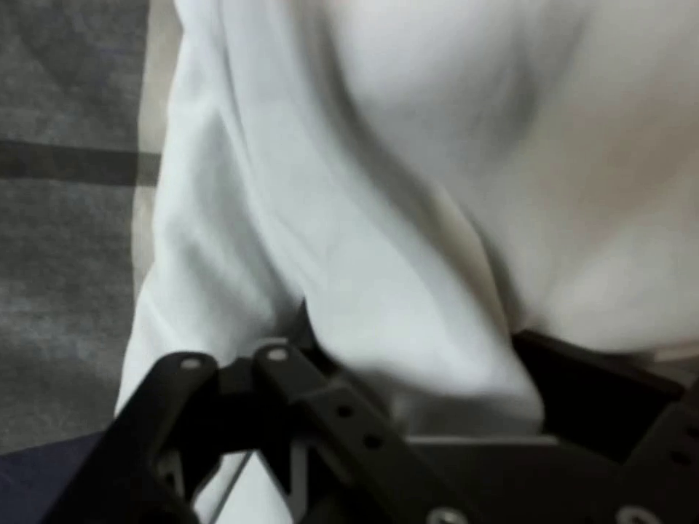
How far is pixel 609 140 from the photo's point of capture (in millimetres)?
117

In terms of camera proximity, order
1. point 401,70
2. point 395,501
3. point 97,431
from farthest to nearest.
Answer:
point 97,431
point 401,70
point 395,501

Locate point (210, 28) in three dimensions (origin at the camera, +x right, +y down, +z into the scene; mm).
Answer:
(-30, -50, 112)

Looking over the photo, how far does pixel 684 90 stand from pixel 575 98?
0.065 ft

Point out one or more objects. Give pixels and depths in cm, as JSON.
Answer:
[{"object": "pillow", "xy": [377, 269], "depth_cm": 12.2}]

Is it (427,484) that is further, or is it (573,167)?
(573,167)

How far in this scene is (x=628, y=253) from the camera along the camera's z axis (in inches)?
4.79

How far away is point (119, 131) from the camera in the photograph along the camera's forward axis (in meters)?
0.12

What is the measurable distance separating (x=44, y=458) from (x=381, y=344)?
0.10 m

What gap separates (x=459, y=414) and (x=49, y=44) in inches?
4.65

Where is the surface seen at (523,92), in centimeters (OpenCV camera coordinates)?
(3.6, -3.5, 11.4)

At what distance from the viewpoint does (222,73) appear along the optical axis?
4.53 inches

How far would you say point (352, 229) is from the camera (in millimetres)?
121

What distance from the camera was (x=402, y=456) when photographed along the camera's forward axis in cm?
8.3

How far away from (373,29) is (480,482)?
8.8 centimetres

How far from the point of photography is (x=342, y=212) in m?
0.12

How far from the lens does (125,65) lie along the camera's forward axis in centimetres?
11.8

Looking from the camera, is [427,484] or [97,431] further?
[97,431]
